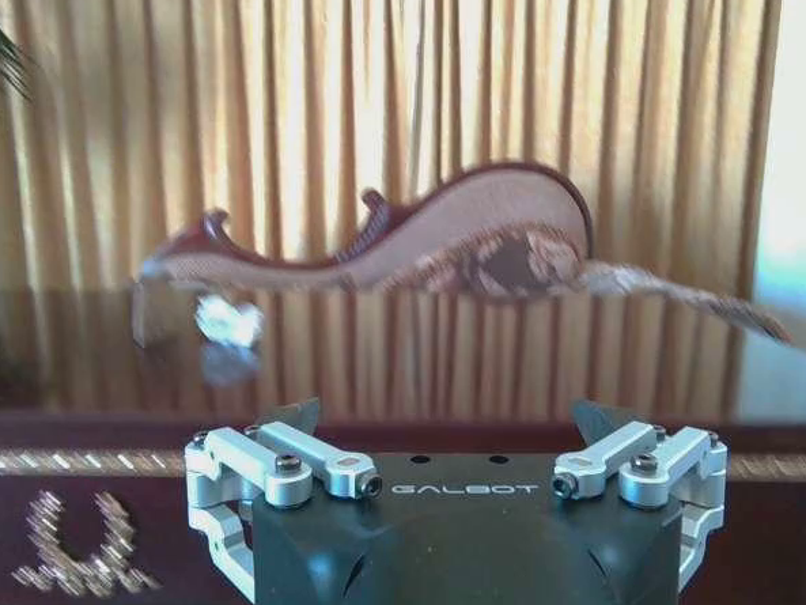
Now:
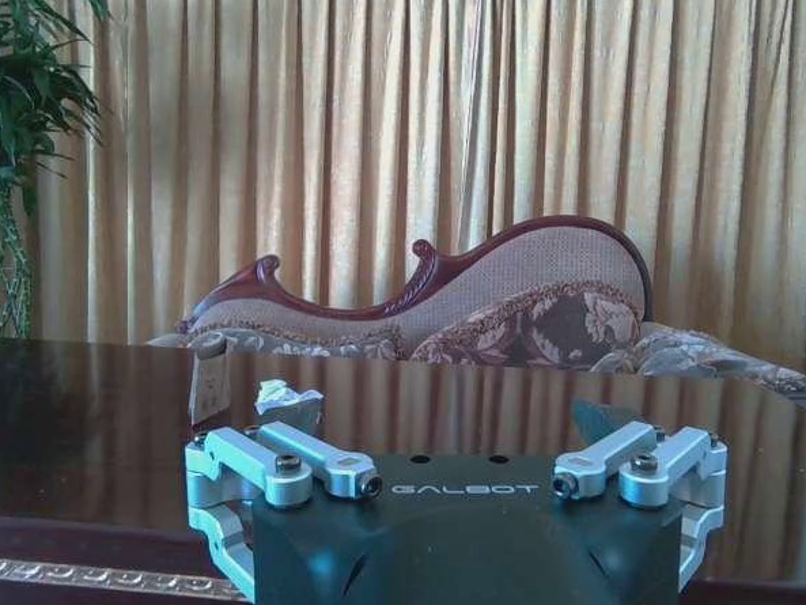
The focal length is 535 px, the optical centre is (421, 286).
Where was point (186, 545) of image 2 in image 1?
[140, 431]
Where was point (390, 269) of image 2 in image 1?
[341, 219]
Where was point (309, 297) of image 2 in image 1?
[260, 250]
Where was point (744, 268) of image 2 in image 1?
[681, 208]
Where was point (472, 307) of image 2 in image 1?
[421, 252]
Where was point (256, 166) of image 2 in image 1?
[198, 120]
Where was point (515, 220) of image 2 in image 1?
[463, 167]
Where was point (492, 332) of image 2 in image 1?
[441, 275]
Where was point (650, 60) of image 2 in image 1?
[591, 4]
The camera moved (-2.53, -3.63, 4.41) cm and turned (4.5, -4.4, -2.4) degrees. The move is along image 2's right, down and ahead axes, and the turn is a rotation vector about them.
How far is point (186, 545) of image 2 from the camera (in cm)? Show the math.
Match in image 1: (140, 431)
Lens distortion: small
With the camera's turn undone = (140, 431) rotated by (-4.5, 4.4, 2.4) degrees = (178, 460)
Shift in y = 460 - 545 = -85 px
Pixels from centre = 460 - 286 = 174 px
Depth = (focal length * move down - pixels from centre * move ahead) / shift = (535 * (-3.63) - 174 * 4.41) / (-85) = (-1942.05 - 767.34) / (-85) = -2709.39 / (-85) = 31.9 cm
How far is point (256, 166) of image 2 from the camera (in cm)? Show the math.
Match in image 1: (198, 120)
Lens distortion: small
With the camera's turn undone = (198, 120) rotated by (-4.5, 4.4, 2.4) degrees = (255, 161)
Shift in y = 161 - 166 = -5 px, too small to triangulate
Estimated depth: about 246.0 cm
